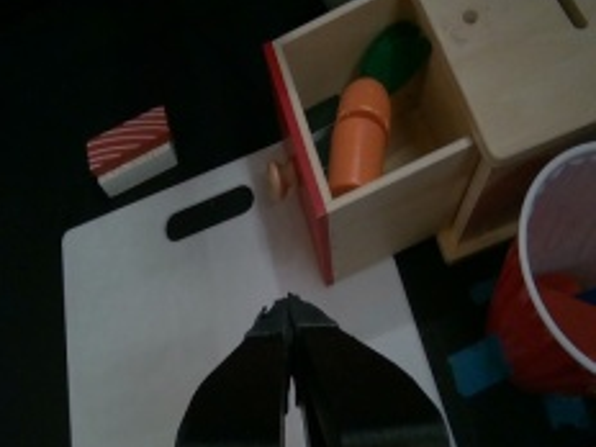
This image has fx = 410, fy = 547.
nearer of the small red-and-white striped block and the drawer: the drawer
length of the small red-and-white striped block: 2.9 in
